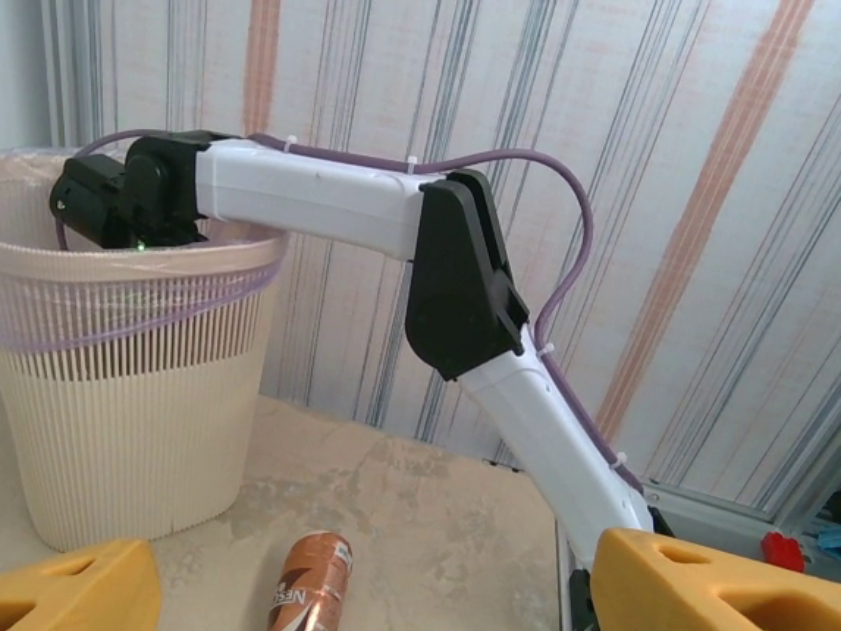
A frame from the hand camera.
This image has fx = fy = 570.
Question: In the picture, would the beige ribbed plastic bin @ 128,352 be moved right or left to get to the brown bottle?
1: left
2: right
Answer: 2: right

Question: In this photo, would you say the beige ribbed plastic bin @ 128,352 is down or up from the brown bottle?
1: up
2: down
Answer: 1: up

